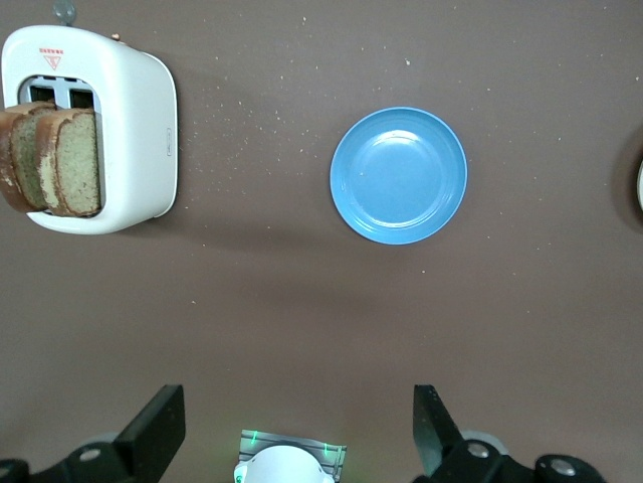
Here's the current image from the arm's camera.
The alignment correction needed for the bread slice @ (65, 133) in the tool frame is 24.0 cm left and 15.2 cm up.
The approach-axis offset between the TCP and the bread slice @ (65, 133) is 22.1 cm.
